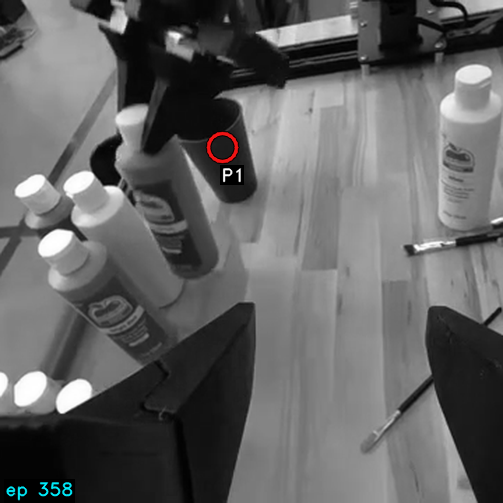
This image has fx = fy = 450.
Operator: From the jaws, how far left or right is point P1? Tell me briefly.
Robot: From here, 3.9 inches to the left.
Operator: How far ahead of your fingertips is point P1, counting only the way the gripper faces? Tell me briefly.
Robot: Point P1: 15.8 inches.
